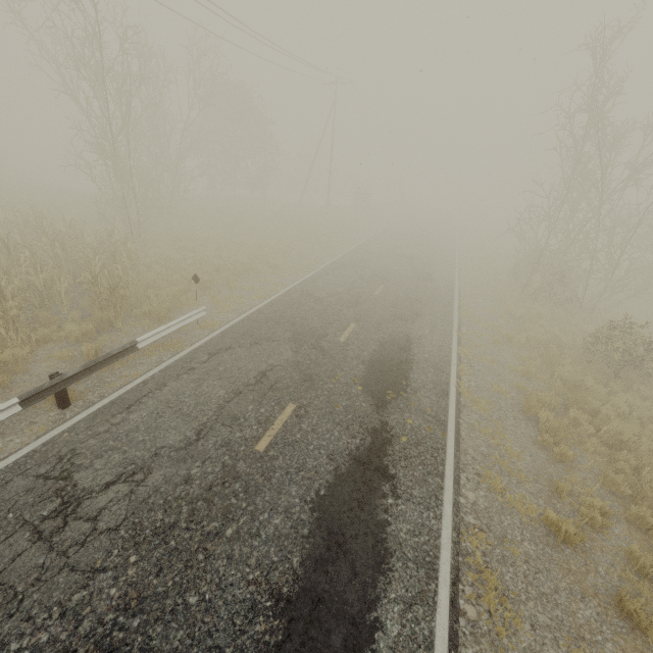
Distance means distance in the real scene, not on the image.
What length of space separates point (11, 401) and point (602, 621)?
10.2 metres

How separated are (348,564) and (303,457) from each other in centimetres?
198

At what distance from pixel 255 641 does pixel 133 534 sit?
88.9 inches

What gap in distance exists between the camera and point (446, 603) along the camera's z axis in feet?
15.2

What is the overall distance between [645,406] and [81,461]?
49.0 feet

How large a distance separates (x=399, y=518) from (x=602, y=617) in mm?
3154

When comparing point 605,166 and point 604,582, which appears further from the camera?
point 605,166

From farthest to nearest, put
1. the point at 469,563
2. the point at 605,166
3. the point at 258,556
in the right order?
the point at 605,166, the point at 469,563, the point at 258,556

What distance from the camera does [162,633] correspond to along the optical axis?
384 centimetres

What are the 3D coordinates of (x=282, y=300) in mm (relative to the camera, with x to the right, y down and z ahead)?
(-1794, -1052, 13195)

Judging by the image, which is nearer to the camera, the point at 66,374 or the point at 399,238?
the point at 66,374

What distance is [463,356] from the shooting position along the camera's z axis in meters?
11.5

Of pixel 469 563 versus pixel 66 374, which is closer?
pixel 469 563

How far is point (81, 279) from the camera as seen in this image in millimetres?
9555

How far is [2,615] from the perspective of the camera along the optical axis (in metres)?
3.79

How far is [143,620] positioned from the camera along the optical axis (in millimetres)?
3912

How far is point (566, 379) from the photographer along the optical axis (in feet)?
37.0

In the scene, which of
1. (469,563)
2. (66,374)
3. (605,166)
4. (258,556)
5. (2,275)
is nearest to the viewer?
(258,556)

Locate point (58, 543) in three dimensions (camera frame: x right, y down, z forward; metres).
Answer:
(-3.71, 3.00, 4.52)

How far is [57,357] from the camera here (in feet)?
27.2

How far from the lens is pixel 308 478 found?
598cm
